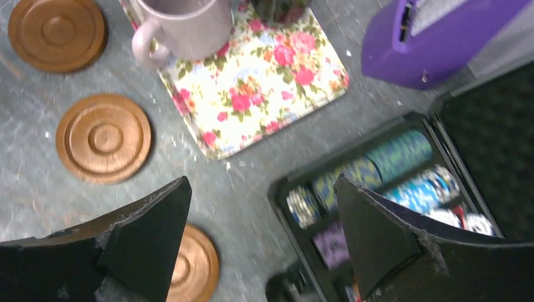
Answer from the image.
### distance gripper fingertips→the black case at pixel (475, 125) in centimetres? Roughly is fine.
About 30 centimetres from the black case at pixel (475, 125).

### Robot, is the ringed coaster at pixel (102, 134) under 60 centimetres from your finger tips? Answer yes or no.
yes

